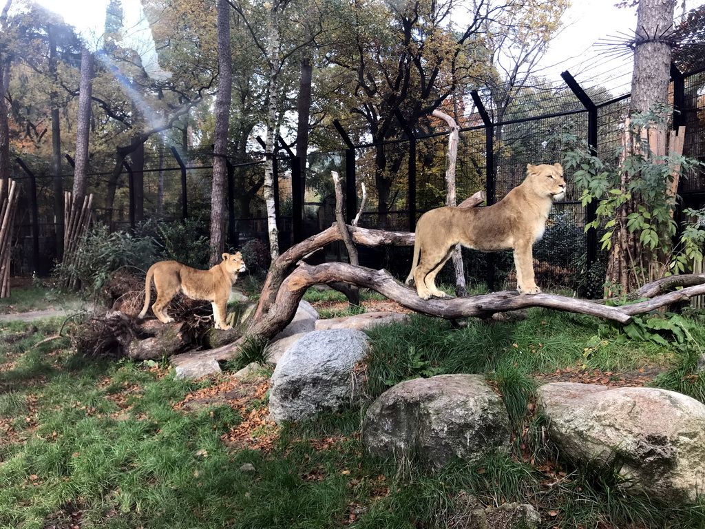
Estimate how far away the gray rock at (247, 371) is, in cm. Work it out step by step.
Opposite edges: (235, 378), (258, 363)
Real size ≈ 36.8 cm
Apparent size = √((258 − 235)² + (378 − 363)²) = 27 px
Focal length ≈ 470 px
Depth = focal length × real size / apparent size = 470 × 36.8 / 27 = 640.6 cm
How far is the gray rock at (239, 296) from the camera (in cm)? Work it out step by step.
Opposite edges: (229, 298), (249, 298)
Real size ≈ 36.5 cm
Apparent size = 249 − 229 = 20 px
Depth = focal length × real size / apparent size = 470 × 36.5 / 20 = 857.8 cm
